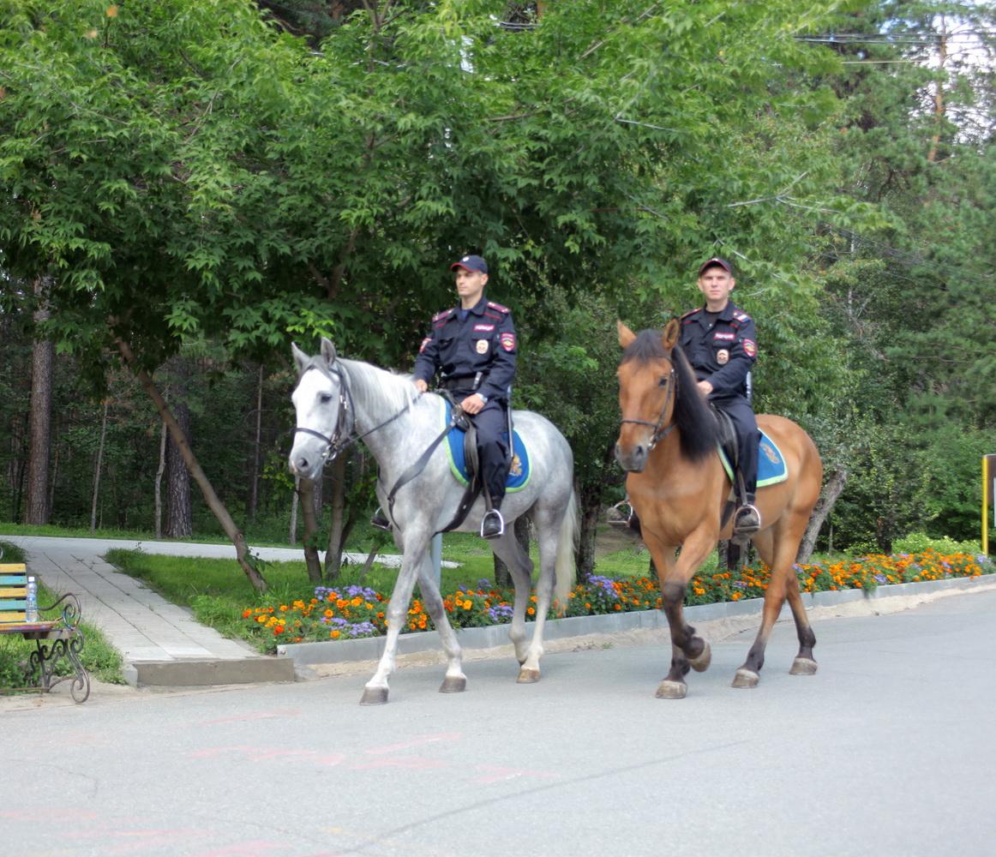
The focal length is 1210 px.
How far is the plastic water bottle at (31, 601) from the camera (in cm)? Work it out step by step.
Endpoints: (32, 575), (31, 622)
Physical size ≈ 34.7 cm
Size in the image = √((32 - 31)² + (622 - 575)²) = 47 px
Depth = focal length · physical size / size in the image = 1210 · 34.7 / 47 = 893.3 cm
